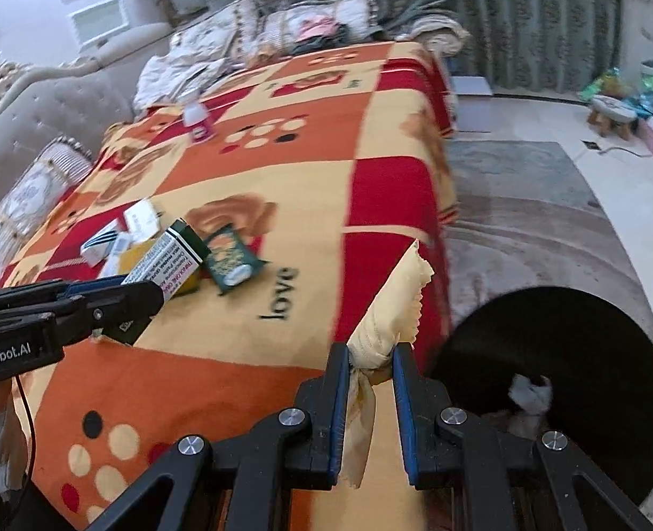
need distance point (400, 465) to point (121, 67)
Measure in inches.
84.2 inches
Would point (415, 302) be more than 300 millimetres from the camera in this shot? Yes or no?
No
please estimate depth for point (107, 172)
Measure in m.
0.809 metres
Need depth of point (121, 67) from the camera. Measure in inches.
53.9 inches
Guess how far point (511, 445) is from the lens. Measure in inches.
2.5 inches
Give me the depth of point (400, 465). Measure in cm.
15.8 centimetres
